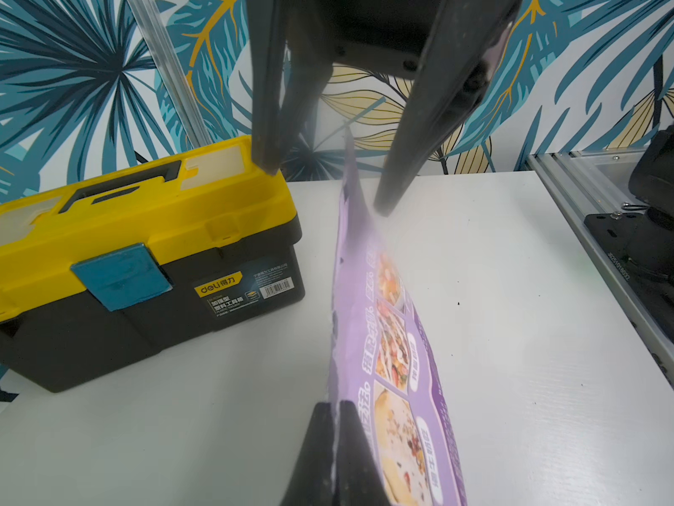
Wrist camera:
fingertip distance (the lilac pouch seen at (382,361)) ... 5.0 cm
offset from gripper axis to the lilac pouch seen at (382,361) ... 2.4 cm right, 2.0 cm down
